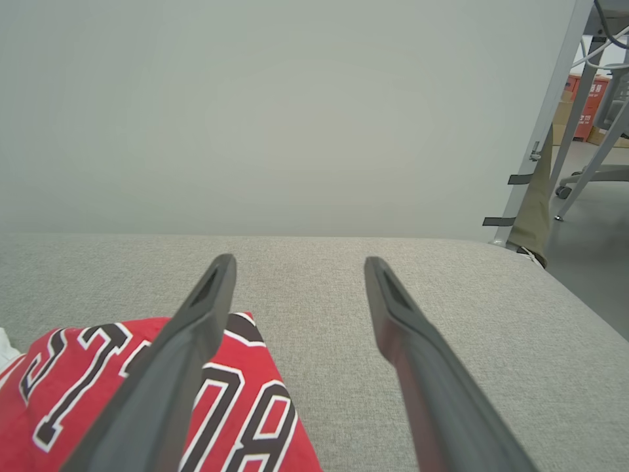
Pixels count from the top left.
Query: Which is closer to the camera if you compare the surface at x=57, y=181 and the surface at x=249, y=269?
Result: the surface at x=249, y=269
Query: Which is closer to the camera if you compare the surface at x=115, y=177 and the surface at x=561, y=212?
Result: the surface at x=115, y=177
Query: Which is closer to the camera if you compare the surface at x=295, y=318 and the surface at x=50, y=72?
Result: the surface at x=295, y=318
